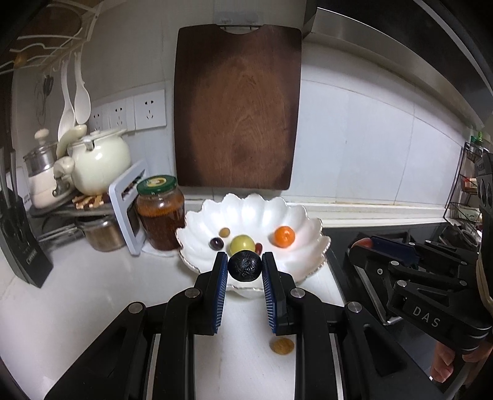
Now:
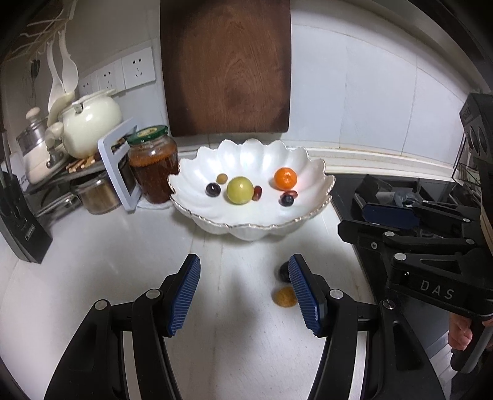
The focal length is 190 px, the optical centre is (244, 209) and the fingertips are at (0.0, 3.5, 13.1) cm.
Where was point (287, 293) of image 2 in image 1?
[283, 343]
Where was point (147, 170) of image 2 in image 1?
[155, 220]
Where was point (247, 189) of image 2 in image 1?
[249, 246]
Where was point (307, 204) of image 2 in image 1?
[303, 262]
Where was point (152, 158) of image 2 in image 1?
[161, 210]
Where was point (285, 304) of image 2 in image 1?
[281, 352]
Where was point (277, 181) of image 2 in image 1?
[276, 238]
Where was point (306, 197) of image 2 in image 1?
[302, 255]
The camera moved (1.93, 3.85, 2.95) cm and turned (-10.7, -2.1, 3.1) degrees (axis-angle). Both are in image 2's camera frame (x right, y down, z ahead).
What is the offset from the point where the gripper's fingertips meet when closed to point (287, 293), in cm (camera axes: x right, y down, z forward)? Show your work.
Same point in image 1: (283, 343)
Lens distortion: too large to triangulate
Estimated depth: about 19.9 cm
Right of the camera: about 5.0 cm
Down from the camera: about 9.7 cm
Offset = (right, down, depth) - fingertips = (5.0, 9.7, 19.9) - (0.0, 3.5, 13.1) = (5.0, 6.2, 6.8) cm
Between the fingers? no
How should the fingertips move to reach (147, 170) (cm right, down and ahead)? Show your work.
Same point in image 1: (155, 220)
Lens distortion: too large to triangulate
Estimated depth: about 30.4 cm
Right of the camera: about -17.4 cm
Down from the camera: about -7.0 cm
Offset = (right, down, depth) - fingertips = (-17.4, -7.0, 30.4) - (0.0, 3.5, 13.1) = (-17.4, -10.5, 17.3) cm
Between the fingers? no
